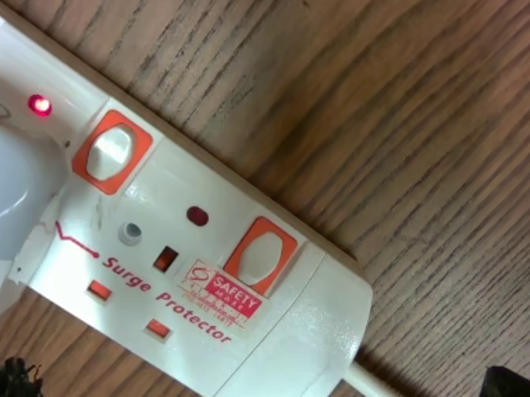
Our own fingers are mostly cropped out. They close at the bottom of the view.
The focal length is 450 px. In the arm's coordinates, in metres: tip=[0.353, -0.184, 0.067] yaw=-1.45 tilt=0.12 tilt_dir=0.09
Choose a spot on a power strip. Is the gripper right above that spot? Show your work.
Power strip: at (187, 266)
Where the gripper would land: (261, 288)
Error right in the picture ≈ -0.023 m
Error up in the picture ≈ 0.007 m
Picture right, in the arm's axes = (cos(yaw), sin(yaw)) = (cos(-1.45), sin(-1.45)) = (0.121, -0.993)
Picture up, in the arm's axes = (-sin(yaw), cos(yaw)) = (0.993, 0.121)
Move = error right · picture right + error up · picture up = -0.023 · (0.121, -0.993) + 0.007 · (0.993, 0.121) = (0.004, 0.024) m
Goal = tip + move = (0.353, -0.184) + (0.004, 0.024) = (0.357, -0.160) m
Distance to move = √(0.004² + 0.024²) = 0.024 m
Lined up (within 0.02 m)? 0.024 ≥ 0.02, so no
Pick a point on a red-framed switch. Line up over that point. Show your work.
Red-framed switch: at (116, 146)
Where the gripper would land: (261, 288)
Error right in the picture ≈ -0.043 m
Error up in the picture ≈ 0.043 m
Picture right, in the arm's axes = (cos(yaw), sin(yaw)) = (cos(-1.45), sin(-1.45)) = (0.121, -0.993)
Picture up, in the arm's axes = (-sin(yaw), cos(yaw)) = (0.993, 0.121)
Move = error right · picture right + error up · picture up = -0.043 · (0.121, -0.993) + 0.043 · (0.993, 0.121) = (0.037, 0.048) m
Goal = tip + move = (0.353, -0.184) + (0.037, 0.048) = (0.390, -0.136) m
Distance to move = √(0.037² + 0.048²) = 0.061 m
Lined up already (within 0.02 m)? 0.061 ≥ 0.02, so no
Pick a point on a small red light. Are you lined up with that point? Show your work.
Small red light: at (38, 103)
Where the gripper would land: (261, 288)
Error right in the picture ≈ -0.064 m
Error up in the picture ≈ 0.055 m
Picture right, in the arm's axes = (cos(yaw), sin(yaw)) = (cos(-1.45), sin(-1.45)) = (0.121, -0.993)
Picture up, in the arm's axes = (-sin(yaw), cos(yaw)) = (0.993, 0.121)
Move = error right · picture right + error up · picture up = -0.064 · (0.121, -0.993) + 0.055 · (0.993, 0.121) = (0.047, 0.070) m
Goal = tip + move = (0.353, -0.184) + (0.047, 0.070) = (0.400, -0.114) m
Distance to move = √(0.047² + 0.070²) = 0.084 m
Lined up (within 0.02 m)? 0.084 ≥ 0.02, so no
